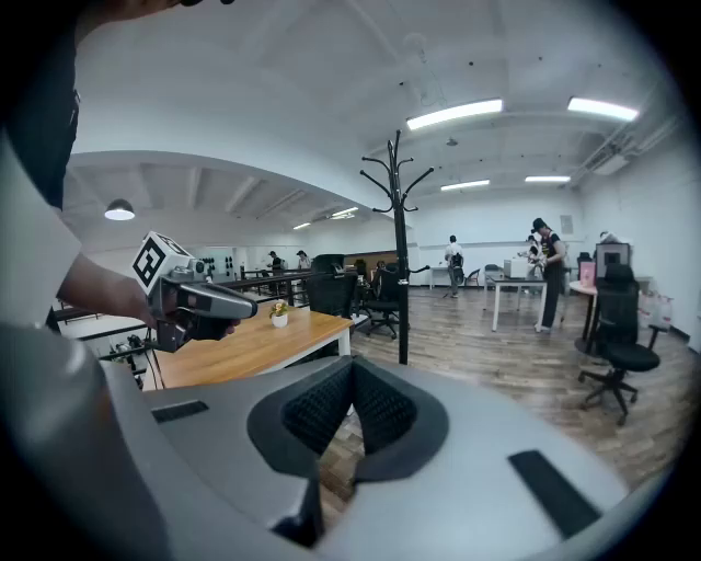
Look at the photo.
<question>Estimate, in the real 3D scene, the distance from point x=358, y=181 to point x=371, y=249.
A) 2.9 ft B) 6.0 ft C) 12.4 ft D) 1.4 ft</question>
<answer>C</answer>
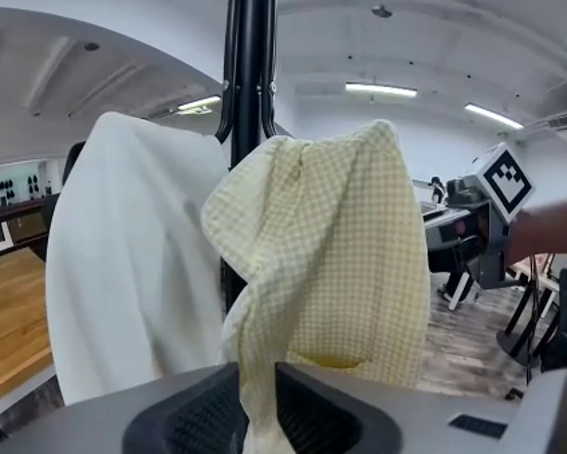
<question>Estimate, in the real 3D scene, the distance from point x=157, y=117 to point x=217, y=101.
A) 6.4 ft B) 3.6 ft</question>
<answer>A</answer>
